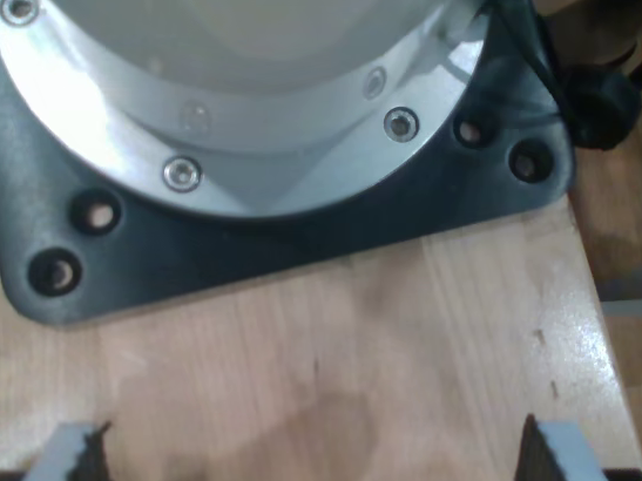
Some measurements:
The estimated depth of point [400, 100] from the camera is 0.177 meters.
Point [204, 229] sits 0.180 meters from the camera.
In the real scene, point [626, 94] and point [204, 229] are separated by 0.117 meters, point to point.
